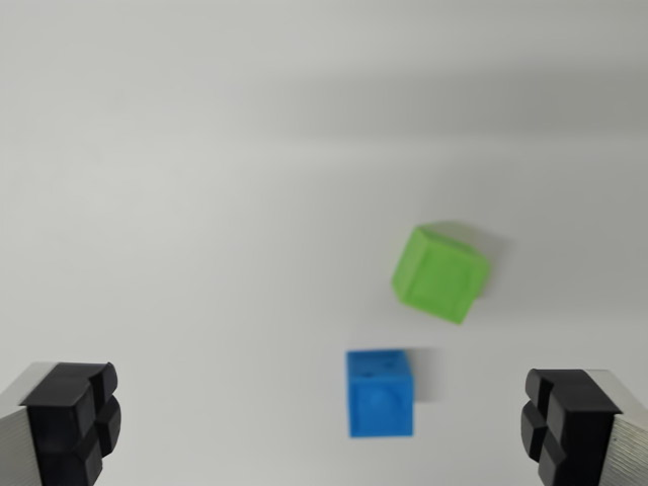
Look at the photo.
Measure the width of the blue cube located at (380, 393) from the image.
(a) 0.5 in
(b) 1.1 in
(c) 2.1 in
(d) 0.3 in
(c) 2.1 in
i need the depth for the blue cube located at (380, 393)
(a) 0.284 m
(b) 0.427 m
(b) 0.427 m
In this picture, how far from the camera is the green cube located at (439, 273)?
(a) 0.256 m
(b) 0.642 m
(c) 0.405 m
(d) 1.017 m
(c) 0.405 m
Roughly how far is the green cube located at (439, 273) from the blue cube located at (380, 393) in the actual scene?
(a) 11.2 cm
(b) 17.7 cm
(a) 11.2 cm
